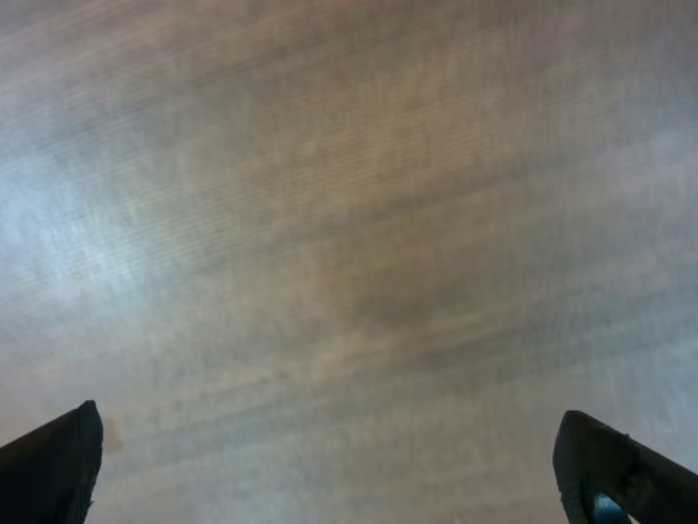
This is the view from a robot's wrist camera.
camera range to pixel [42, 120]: 15.9 cm
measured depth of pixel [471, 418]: 18.0 cm
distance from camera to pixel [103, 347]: 17.6 cm
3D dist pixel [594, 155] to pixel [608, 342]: 6.7 cm
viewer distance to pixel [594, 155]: 16.0 cm
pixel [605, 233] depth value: 16.5 cm
